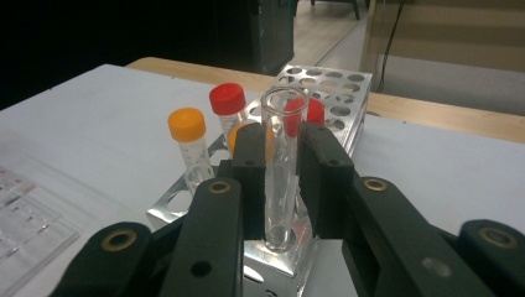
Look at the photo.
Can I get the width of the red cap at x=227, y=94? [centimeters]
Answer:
About 2.0 cm.
